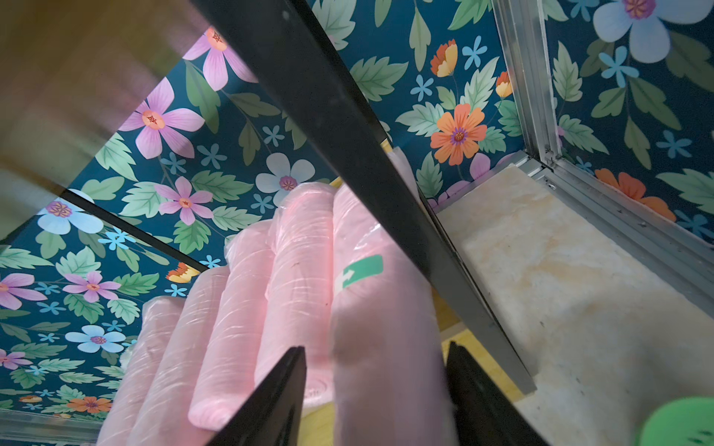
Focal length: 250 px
Q: Which one is less deep in the scene, the green label @ (361, 270) or the point at (125, 299)? Reply in plain English.
A: The green label @ (361, 270) is nearer the lens.
Q: Does the point at (126, 155) fall at a range of less than 63 centimetres from the camera?
A: Yep.
Q: Need to know if the point at (662, 332) is further from the camera than the point at (362, 413).
A: Yep.
Q: Is the point at (369, 412) less than 3 centimetres away from where the picture was taken?
A: Nope.
Q: Of the point at (614, 409) and the point at (438, 97), which lies nearer to the camera? Reply in plain English.
A: Going with the point at (614, 409).
